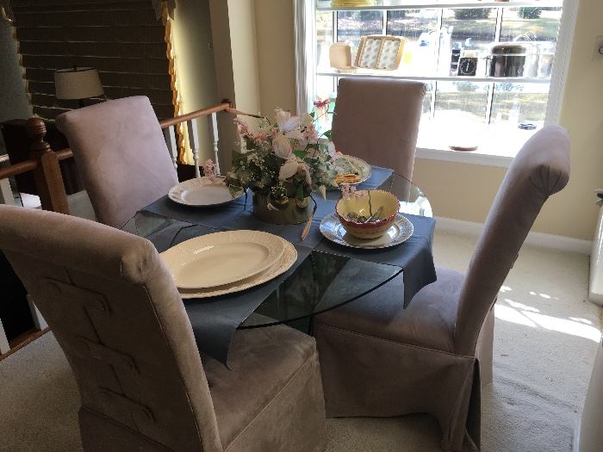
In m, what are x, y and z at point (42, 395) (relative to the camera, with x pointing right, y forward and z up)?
(-1.04, 2.04, -0.68)

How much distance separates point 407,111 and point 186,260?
140 cm

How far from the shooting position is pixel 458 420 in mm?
1660

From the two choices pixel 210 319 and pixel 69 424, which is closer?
pixel 210 319

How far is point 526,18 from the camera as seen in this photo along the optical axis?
2902 mm

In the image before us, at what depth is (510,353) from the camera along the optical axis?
2195mm

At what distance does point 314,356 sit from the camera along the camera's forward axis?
5.18 ft

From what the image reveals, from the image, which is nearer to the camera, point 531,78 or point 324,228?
point 324,228

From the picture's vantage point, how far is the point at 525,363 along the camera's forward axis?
6.98 feet

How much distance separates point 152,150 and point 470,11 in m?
2.07

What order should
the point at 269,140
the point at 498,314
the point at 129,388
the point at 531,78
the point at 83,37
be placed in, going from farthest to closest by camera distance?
the point at 83,37
the point at 531,78
the point at 498,314
the point at 269,140
the point at 129,388

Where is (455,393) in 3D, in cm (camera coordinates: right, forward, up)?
(50, 164, -54)

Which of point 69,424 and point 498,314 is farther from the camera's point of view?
point 498,314

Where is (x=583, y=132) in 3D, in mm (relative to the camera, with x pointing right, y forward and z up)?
(1541, 2779, 513)

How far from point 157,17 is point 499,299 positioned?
340 centimetres

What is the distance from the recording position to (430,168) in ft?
10.9

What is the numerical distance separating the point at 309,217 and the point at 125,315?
850mm

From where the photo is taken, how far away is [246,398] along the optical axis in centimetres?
137

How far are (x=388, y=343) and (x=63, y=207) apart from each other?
1.61m

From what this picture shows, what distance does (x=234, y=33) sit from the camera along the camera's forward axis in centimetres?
337

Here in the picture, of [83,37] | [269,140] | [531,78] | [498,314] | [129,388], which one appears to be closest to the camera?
[129,388]

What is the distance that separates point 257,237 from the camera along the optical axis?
5.32 feet

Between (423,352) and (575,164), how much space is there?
1821 millimetres
